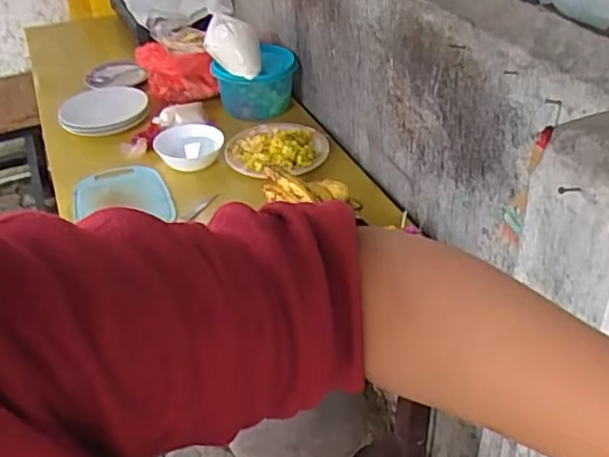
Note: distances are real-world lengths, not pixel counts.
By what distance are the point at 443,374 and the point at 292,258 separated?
0.321 feet

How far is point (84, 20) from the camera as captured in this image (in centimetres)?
207.3

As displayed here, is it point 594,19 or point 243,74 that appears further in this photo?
point 243,74

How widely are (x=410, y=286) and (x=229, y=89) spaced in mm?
1141

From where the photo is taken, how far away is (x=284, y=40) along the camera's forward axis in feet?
4.773

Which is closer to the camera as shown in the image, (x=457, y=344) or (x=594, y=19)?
(x=457, y=344)

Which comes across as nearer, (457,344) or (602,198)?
(457,344)

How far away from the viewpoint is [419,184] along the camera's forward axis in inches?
42.01

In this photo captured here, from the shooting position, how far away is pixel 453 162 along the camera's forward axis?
0.952 meters

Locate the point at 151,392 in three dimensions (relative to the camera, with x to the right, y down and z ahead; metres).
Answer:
(-0.063, 0.068, 0.250)

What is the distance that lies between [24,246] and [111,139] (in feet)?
3.726

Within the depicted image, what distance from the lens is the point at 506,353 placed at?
29.5 cm

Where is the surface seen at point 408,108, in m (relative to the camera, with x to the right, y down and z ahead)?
(0.175, -0.202, 1.012)

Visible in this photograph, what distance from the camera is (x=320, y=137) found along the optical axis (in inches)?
50.28

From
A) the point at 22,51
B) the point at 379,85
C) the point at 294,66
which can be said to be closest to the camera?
the point at 379,85

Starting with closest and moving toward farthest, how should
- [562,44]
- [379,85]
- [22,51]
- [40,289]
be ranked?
[40,289] → [562,44] → [379,85] → [22,51]

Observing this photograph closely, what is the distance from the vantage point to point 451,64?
0.863 meters

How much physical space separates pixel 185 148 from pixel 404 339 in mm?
1052

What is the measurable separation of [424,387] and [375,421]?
4.645ft

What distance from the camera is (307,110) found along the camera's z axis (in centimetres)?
145.6

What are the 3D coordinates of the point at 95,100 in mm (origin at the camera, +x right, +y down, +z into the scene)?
(-479, -293, 1378)

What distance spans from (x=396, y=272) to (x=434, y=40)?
2.101ft

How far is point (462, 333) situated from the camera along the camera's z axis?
306mm
